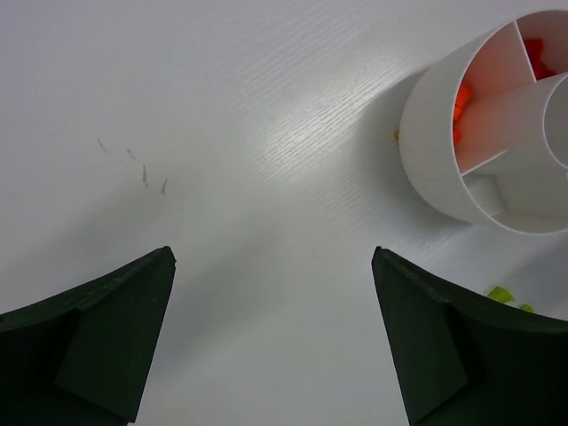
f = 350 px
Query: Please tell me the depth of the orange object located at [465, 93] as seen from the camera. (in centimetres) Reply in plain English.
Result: The depth is 27.3 cm.
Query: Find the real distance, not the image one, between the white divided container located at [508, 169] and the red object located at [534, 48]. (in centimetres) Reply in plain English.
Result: approx 9.9 cm
